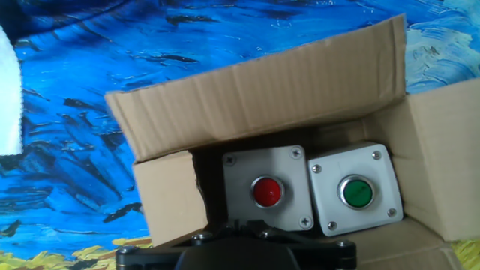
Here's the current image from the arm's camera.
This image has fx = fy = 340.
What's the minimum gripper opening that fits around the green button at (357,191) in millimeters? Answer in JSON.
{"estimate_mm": 24}
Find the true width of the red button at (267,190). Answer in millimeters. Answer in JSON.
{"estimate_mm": 24}
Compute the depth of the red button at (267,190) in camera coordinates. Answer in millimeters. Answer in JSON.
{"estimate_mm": 288}
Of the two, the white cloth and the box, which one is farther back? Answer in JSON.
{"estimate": "white cloth"}
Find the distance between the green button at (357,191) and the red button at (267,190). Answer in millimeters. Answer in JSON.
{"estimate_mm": 77}
